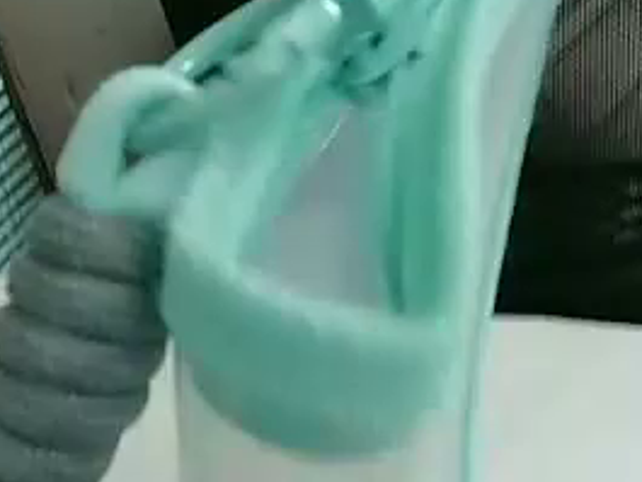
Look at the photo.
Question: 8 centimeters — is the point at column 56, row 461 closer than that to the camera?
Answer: no

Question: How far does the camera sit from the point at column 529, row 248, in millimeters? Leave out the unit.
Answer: 813

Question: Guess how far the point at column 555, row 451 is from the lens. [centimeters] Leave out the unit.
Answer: 41.6

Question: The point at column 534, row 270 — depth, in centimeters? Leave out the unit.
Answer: 82.2

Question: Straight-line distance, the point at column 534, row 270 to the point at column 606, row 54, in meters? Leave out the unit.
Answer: 0.171

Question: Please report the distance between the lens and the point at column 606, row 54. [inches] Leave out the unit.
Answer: 28.7

